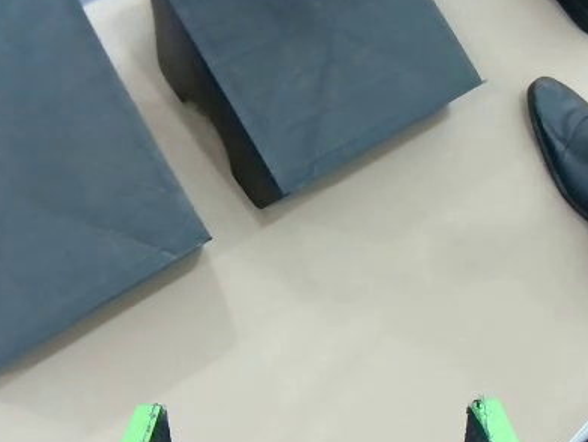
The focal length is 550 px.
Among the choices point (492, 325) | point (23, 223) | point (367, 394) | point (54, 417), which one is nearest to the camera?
point (23, 223)

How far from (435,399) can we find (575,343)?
0.154 metres

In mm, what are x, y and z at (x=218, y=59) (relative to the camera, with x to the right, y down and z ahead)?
(-55, -119, 385)

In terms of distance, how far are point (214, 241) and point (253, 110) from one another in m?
0.110

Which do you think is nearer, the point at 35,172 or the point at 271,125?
the point at 35,172

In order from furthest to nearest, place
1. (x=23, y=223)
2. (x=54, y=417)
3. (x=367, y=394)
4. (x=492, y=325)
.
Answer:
1. (x=492, y=325)
2. (x=367, y=394)
3. (x=54, y=417)
4. (x=23, y=223)

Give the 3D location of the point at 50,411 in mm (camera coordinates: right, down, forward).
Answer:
(-185, 141, 364)

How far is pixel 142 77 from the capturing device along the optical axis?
1.538 ft

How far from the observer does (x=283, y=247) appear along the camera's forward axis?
43.6 centimetres

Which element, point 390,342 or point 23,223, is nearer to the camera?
point 23,223

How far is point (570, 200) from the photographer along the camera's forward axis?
1.609ft

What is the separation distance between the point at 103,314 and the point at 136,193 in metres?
0.107

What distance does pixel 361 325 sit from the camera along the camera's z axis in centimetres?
42.4

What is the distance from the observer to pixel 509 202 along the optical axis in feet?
1.589

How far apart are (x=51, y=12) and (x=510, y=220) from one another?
1.397 ft

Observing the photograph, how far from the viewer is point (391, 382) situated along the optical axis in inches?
16.22

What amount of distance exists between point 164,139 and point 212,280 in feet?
0.426

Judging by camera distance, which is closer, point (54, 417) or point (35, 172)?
point (35, 172)

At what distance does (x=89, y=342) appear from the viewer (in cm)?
38.7

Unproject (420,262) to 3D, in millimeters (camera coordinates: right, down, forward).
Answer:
(107, 34, 450)

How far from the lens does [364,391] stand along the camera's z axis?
0.406 meters

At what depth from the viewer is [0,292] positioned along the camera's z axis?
1.048 ft

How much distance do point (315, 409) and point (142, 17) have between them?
1.284 ft
